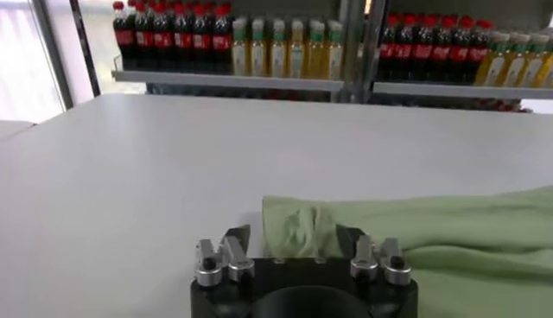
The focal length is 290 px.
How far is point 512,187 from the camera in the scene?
352 millimetres

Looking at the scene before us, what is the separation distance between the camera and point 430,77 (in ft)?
3.661

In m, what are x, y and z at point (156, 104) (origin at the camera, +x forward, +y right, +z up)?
(0.546, -0.230, 0.114)

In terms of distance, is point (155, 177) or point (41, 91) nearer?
point (155, 177)

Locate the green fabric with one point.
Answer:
[298, 229]

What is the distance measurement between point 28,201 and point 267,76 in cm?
93.5

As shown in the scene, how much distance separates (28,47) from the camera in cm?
170.3

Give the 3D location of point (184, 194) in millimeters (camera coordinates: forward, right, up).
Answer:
(309, -100, -34)

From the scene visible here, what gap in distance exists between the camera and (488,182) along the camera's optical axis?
35.7cm

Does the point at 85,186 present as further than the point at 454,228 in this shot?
Yes

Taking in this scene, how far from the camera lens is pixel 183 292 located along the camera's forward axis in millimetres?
206

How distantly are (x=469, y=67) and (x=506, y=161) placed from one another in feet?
2.886

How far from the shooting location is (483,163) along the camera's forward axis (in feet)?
1.317

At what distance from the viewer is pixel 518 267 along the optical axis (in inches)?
8.83

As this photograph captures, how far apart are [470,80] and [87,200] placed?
133.2 centimetres

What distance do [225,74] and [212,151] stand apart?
0.780 metres

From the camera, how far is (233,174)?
348 mm

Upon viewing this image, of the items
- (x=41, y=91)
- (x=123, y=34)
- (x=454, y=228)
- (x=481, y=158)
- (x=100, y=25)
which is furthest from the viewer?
(x=41, y=91)
